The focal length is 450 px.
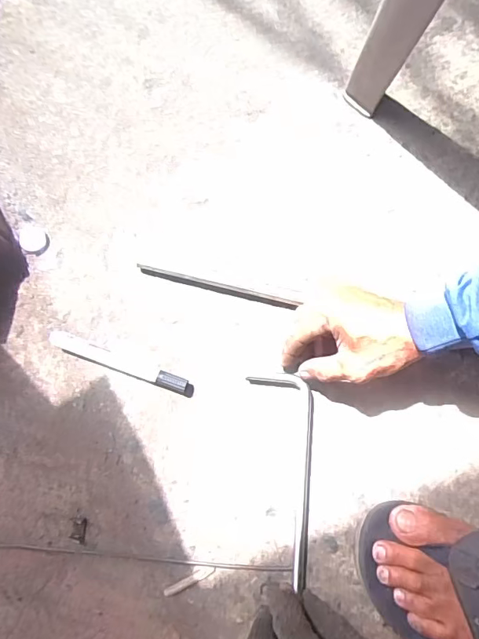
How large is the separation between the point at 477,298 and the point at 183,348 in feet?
0.869

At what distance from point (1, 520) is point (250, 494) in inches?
9.07

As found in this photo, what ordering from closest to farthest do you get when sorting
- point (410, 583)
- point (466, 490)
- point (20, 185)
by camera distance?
point (410, 583) → point (466, 490) → point (20, 185)

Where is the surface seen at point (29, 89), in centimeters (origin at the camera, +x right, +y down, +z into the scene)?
(-24.0, -26.3, 51.7)

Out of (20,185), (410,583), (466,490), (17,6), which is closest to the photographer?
(410,583)

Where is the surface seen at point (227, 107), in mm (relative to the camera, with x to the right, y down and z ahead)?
(-14, -241, 516)

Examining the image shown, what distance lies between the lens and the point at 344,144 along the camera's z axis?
1.655ft

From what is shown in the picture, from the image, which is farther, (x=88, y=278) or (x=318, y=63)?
(x=318, y=63)

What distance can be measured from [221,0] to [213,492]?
0.561 m

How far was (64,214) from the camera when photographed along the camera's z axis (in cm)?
48.2

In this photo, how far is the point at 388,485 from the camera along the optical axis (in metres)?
0.424

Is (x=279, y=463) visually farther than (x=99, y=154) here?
No

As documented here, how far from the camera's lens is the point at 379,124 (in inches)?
20.05

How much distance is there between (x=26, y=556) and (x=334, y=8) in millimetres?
676

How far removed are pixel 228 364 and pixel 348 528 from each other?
0.615 ft

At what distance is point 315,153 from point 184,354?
265 mm

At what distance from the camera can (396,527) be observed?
385 millimetres

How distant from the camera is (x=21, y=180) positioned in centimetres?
48.5

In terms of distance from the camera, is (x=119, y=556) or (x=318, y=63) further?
(x=318, y=63)

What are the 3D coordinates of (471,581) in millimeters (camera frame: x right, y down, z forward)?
(182, 206, 355)

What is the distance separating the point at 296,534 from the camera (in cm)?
41.3

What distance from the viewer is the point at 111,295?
1.520ft

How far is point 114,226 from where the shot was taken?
1.583ft
